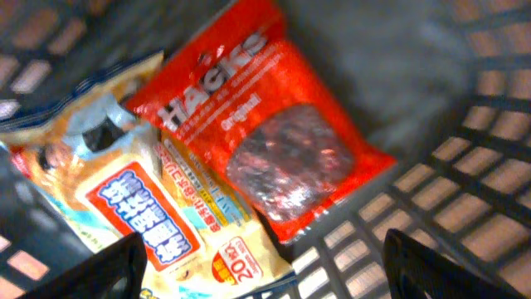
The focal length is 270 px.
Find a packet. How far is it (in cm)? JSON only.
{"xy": [238, 98], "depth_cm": 17.6}
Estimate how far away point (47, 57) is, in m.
0.17
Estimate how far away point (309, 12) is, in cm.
19.1
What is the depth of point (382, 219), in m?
0.20
